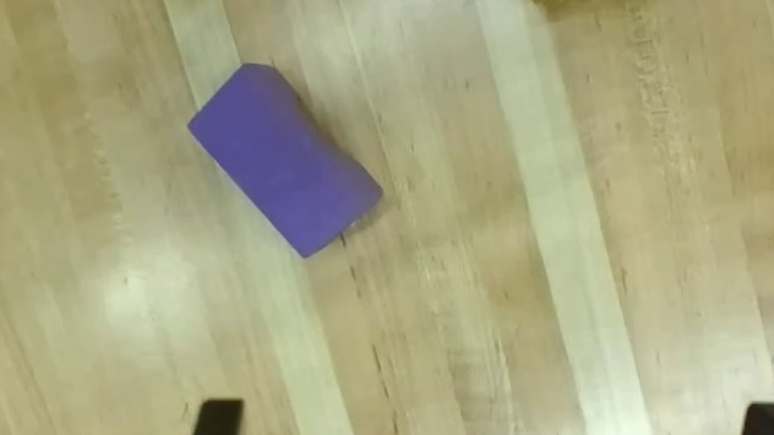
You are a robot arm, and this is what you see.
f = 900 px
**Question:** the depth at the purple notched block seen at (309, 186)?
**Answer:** 36.8 centimetres.

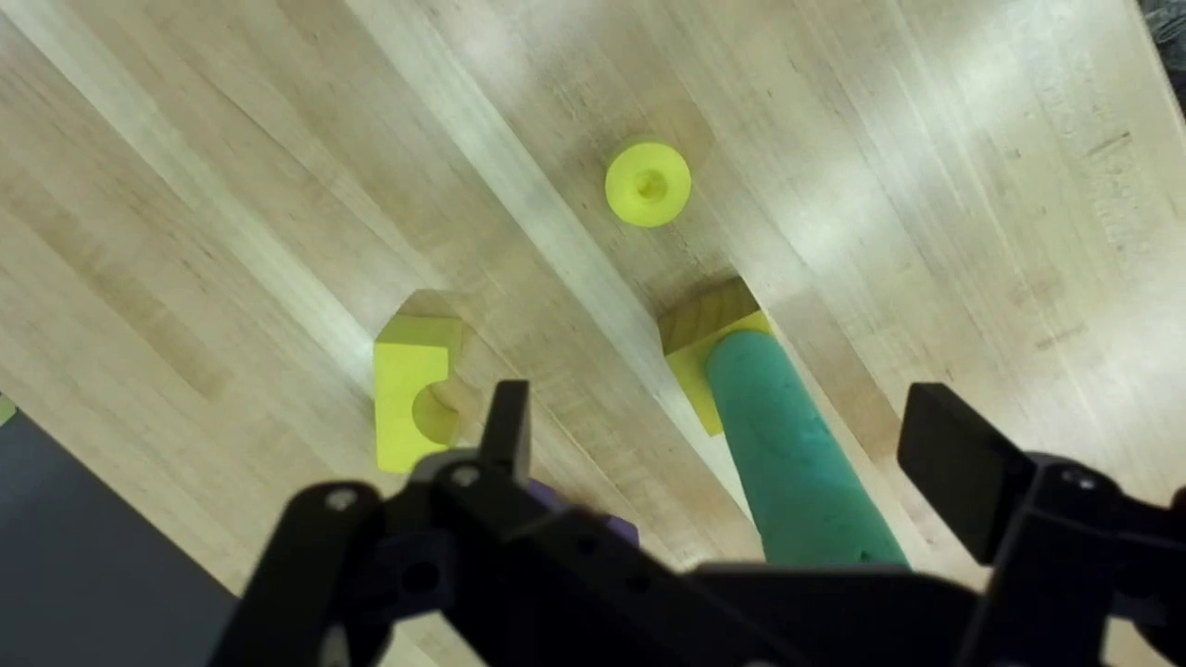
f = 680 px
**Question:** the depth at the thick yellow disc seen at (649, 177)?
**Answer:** 30.5 centimetres.

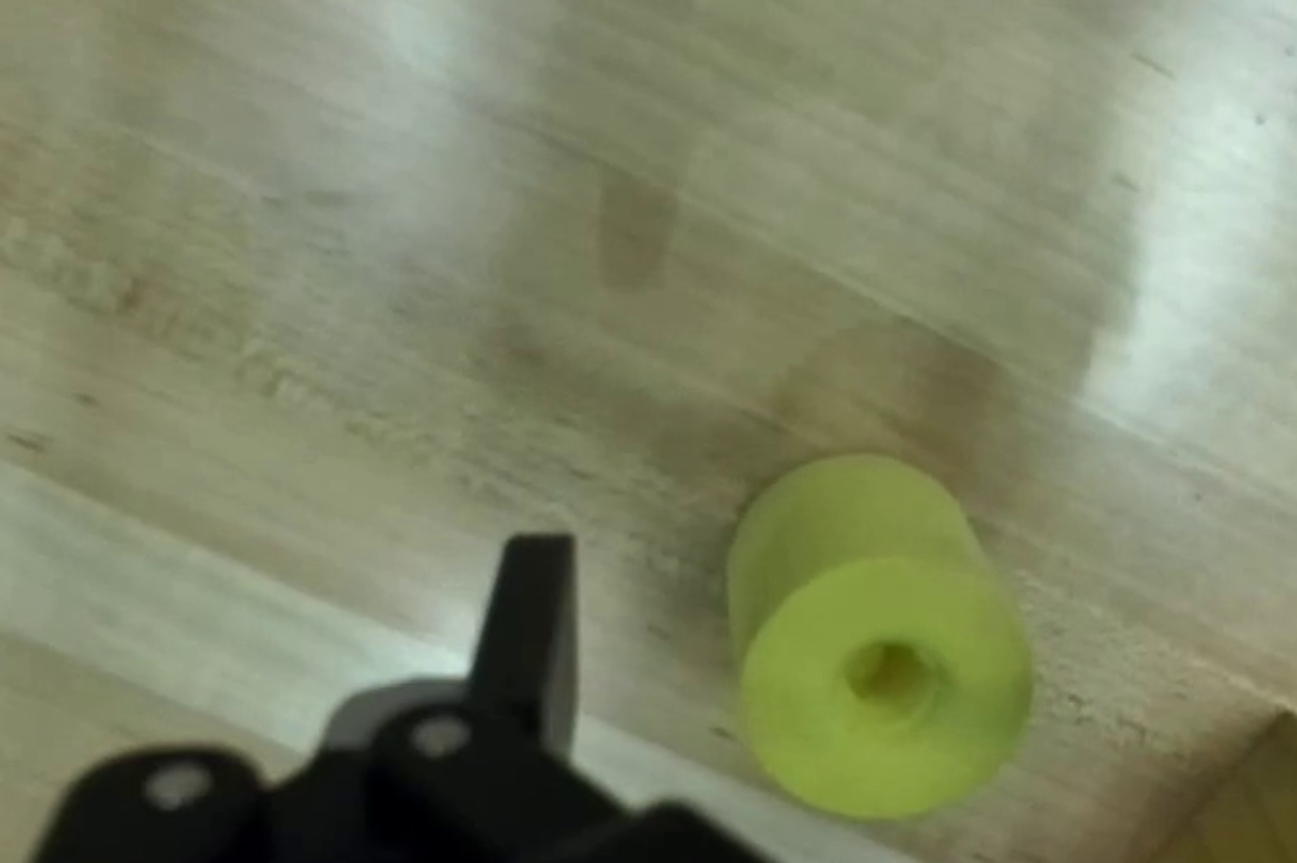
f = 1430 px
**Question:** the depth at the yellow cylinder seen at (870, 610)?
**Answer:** 17.4 centimetres.

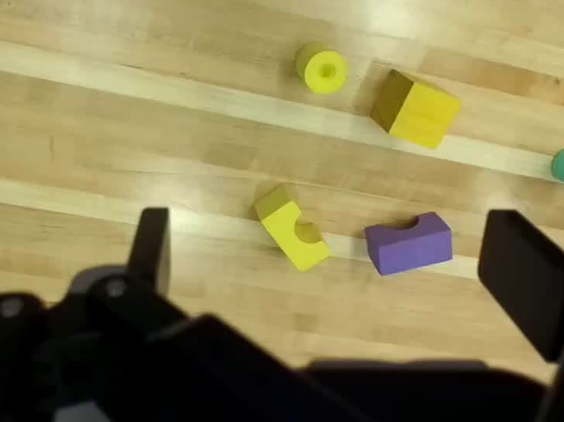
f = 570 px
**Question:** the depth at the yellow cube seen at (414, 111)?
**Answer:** 49.7 centimetres.

